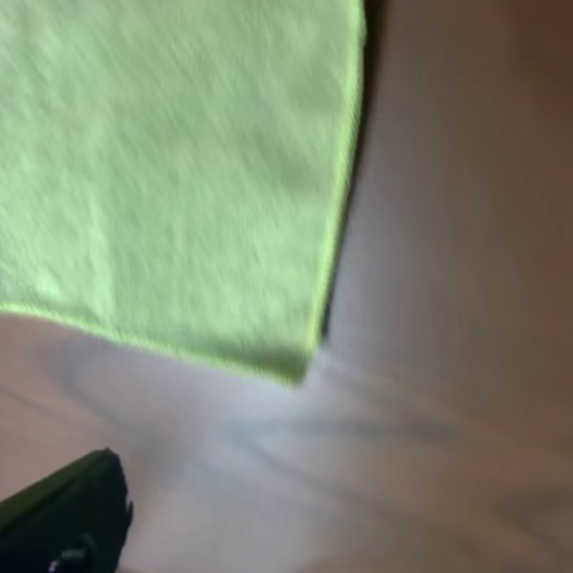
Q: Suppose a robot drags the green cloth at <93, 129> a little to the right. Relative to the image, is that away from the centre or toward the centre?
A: Toward the centre.
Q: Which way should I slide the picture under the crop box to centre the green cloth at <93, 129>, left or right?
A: Right.
